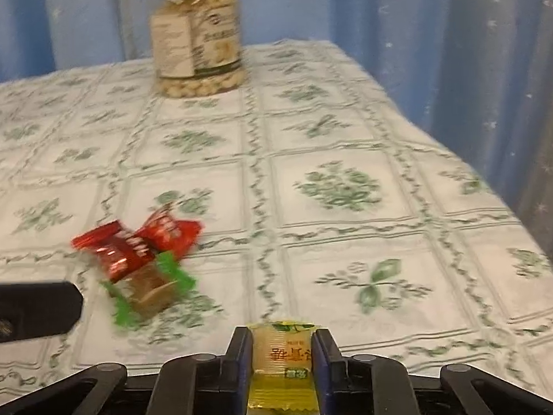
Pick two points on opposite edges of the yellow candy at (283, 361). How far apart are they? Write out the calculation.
Actual size ≈ 3.0 cm
Edge pixels: (283, 414), (284, 321)
Apparent size = √((284 - 283)² + (414 - 321)²) = 93 px
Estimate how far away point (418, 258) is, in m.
0.221
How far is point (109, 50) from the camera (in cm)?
61.2
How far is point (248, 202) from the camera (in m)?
0.266
